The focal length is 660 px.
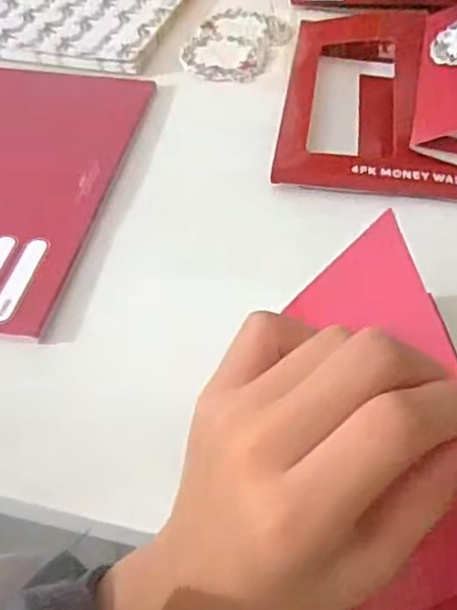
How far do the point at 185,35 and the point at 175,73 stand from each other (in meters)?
0.07

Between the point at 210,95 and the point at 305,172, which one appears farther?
the point at 210,95

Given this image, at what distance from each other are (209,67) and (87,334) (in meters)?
0.28

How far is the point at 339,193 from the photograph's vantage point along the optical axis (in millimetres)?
421

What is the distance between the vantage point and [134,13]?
591mm

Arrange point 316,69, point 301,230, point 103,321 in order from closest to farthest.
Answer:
point 103,321, point 301,230, point 316,69

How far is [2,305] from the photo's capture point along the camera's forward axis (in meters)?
0.36

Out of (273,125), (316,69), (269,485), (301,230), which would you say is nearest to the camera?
(269,485)

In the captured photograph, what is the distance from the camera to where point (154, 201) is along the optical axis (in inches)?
16.80

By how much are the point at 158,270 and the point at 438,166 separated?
7.59 inches

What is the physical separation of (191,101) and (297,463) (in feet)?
1.29

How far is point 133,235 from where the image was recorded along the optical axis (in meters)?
0.41

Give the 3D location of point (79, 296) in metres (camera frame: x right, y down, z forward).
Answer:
(-0.084, -0.005, 0.378)

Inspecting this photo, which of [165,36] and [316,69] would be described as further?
[165,36]

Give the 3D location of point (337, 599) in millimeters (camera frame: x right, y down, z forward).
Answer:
(30, 81, 175)

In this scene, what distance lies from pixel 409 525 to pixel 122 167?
0.34 metres

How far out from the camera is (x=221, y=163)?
442 mm

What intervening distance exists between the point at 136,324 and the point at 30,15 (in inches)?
14.11

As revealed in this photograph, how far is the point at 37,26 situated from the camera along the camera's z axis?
57.0cm

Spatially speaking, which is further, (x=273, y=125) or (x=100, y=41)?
(x=100, y=41)

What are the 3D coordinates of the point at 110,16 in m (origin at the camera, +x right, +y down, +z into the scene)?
(-0.103, -0.251, 0.588)

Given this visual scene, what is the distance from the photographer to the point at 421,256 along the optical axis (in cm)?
38.0

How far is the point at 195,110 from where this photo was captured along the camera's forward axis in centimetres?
48.7
